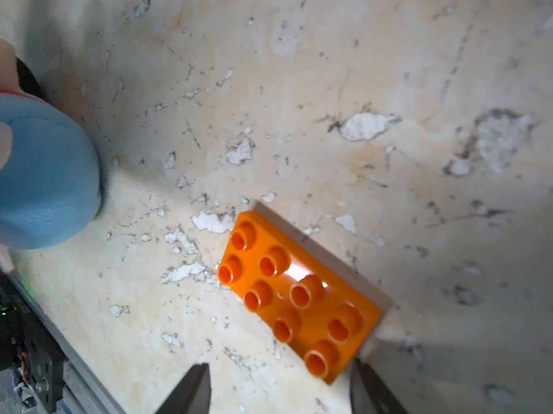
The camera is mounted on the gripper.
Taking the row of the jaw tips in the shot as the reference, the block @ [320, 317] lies above it.
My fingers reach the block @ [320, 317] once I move 1.7 centimeters right, 1.7 centimeters up and 1.1 centimeters forward.
